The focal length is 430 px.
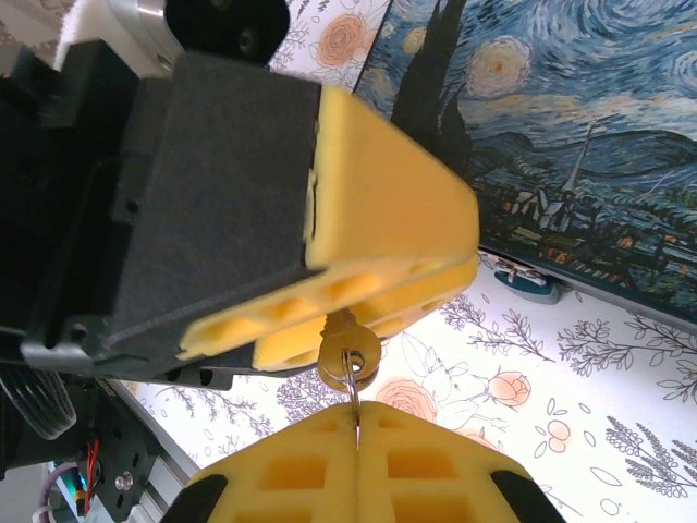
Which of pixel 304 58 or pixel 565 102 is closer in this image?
pixel 565 102

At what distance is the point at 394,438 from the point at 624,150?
10.9 cm

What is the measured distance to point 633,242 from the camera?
0.12m

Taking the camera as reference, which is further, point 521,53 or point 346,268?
point 521,53

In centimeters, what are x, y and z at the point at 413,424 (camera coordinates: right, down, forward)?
(1.1, 3.0, 7.9)

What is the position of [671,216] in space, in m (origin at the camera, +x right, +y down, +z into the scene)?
(0.087, -0.012, 0.115)

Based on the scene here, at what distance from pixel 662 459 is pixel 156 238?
19.8 centimetres

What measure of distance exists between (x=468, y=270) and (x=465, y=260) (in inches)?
0.82

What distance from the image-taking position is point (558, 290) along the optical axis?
19.4cm

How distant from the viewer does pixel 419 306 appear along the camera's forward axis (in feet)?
0.35

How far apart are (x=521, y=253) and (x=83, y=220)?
11.9cm

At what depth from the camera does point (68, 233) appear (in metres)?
0.08

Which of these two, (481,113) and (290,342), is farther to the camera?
(481,113)

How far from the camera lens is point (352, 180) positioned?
68mm

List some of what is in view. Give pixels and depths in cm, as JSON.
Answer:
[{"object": "blue swirl-painted rectangular tin", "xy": [567, 131], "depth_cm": 13.3}, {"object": "floral-patterned table", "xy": [567, 381], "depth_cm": 18.6}]

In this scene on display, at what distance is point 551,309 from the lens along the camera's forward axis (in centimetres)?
19.5

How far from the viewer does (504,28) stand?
0.496ft

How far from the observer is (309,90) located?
0.238 ft
